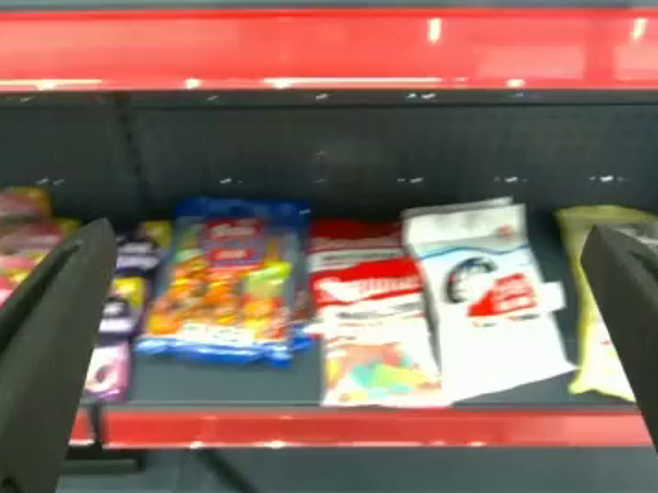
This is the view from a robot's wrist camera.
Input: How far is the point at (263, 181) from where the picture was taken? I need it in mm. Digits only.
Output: 766
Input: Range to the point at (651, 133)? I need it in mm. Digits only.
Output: 736
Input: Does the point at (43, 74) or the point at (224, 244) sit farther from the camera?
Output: point at (224, 244)
